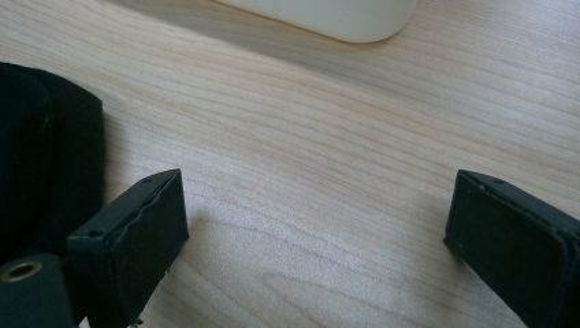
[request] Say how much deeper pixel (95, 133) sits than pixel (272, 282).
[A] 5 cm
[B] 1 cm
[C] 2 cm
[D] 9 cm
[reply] C
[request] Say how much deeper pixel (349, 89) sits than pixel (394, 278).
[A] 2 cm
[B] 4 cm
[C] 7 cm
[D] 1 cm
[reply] B
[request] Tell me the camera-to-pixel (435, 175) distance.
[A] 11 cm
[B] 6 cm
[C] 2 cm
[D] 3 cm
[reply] A
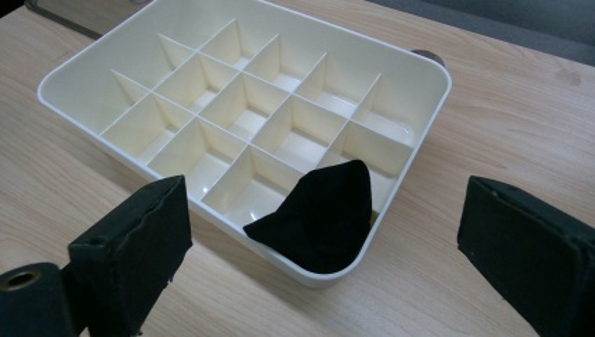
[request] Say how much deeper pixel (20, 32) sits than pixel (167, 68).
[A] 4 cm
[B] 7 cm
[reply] B
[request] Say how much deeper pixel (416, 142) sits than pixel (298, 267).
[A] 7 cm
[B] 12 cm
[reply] B
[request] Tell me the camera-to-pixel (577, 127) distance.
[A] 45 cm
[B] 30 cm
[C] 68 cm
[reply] B
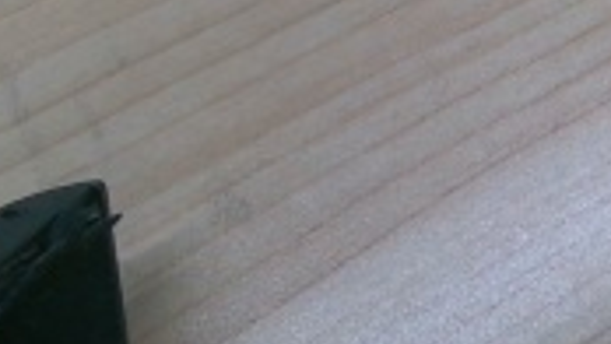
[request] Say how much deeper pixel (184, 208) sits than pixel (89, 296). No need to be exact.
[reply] 3 cm.
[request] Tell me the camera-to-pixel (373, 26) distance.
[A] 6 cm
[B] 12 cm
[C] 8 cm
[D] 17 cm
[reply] B
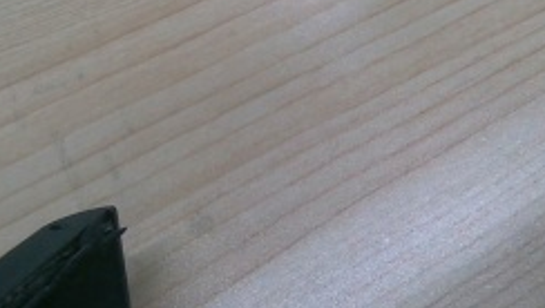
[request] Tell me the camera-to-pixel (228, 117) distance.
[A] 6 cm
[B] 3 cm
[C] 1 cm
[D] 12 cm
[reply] D
